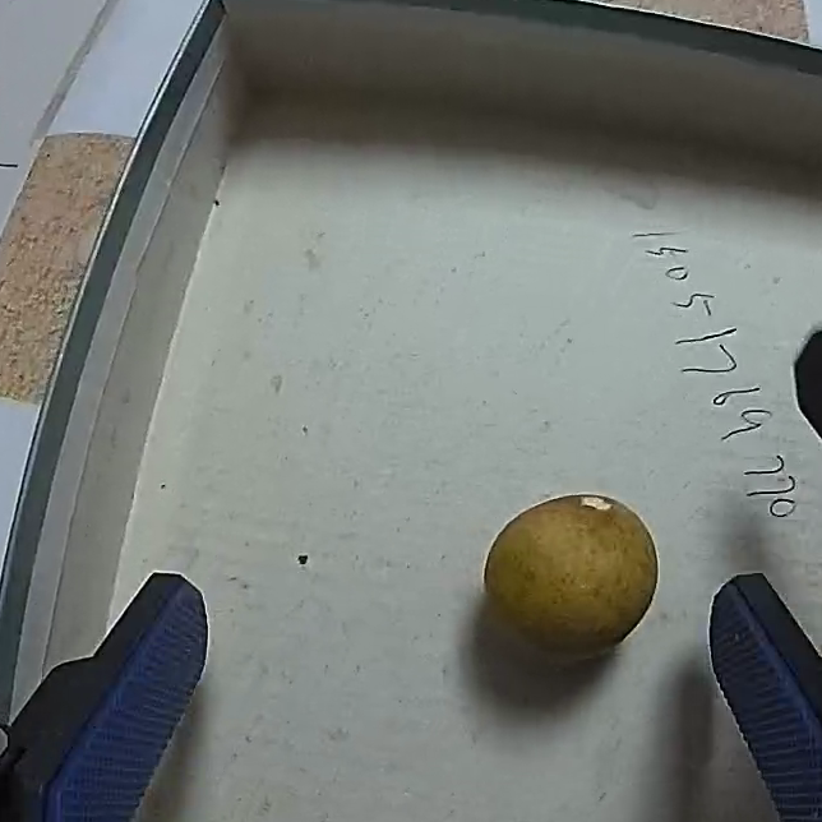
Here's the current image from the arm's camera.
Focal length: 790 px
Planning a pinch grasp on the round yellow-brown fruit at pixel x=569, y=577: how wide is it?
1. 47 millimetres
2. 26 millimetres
2
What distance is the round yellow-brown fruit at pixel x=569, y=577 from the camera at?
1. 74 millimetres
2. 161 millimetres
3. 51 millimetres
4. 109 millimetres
4
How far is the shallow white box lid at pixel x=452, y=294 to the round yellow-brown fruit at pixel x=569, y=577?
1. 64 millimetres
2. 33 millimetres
1
